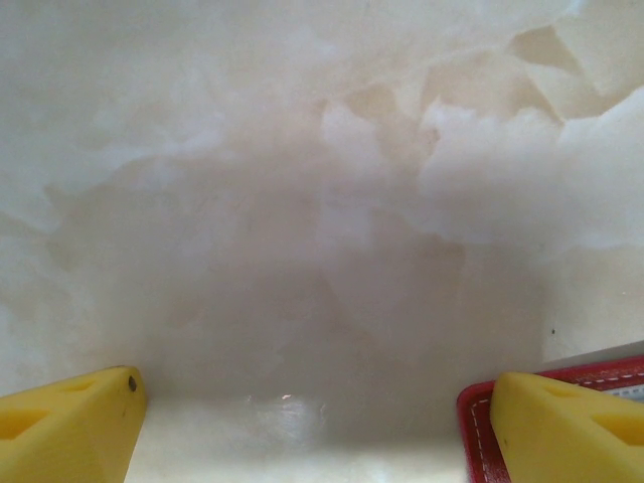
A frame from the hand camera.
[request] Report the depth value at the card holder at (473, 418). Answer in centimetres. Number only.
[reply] 9.5
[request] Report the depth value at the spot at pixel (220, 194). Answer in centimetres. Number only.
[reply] 8.8
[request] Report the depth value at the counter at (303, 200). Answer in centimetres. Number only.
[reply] 8.8
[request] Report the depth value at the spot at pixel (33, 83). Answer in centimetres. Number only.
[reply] 8.4
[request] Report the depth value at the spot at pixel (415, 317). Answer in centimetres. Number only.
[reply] 9.2
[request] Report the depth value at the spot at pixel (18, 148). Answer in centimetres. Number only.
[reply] 8.7
